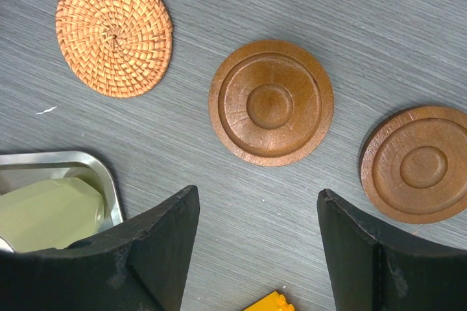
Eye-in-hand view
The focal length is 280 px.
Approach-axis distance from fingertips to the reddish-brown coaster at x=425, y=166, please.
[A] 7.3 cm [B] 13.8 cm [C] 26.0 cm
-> [A] 7.3 cm
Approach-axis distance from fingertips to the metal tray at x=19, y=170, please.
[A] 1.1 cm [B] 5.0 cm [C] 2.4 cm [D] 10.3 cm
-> [D] 10.3 cm
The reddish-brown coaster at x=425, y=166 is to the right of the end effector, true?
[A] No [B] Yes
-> [B] Yes
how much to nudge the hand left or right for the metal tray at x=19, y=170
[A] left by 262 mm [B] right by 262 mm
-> [A] left by 262 mm
